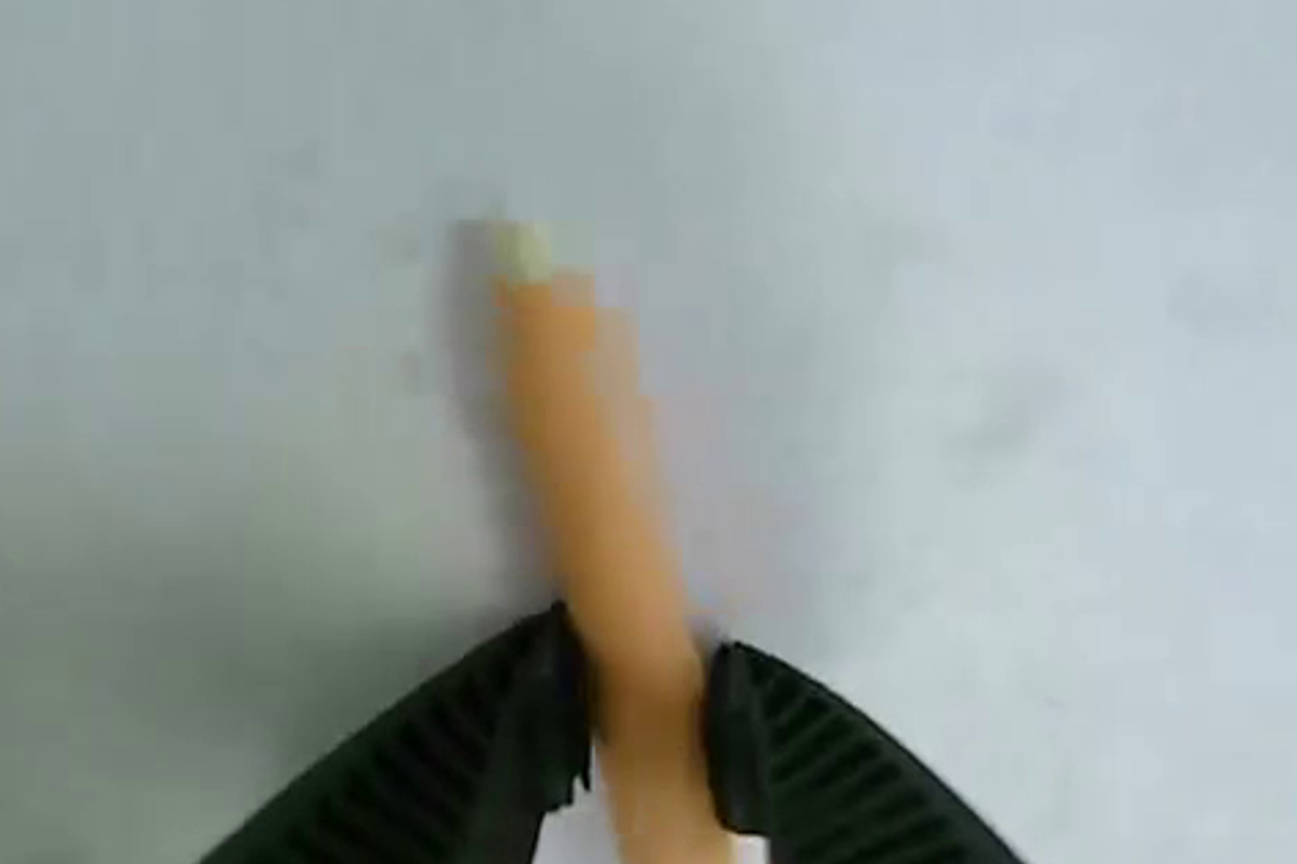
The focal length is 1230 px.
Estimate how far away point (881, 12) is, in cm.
11.4
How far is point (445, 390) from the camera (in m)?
0.115
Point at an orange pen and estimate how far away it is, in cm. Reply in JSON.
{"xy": [579, 423], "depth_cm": 11.7}
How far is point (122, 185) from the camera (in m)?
0.107
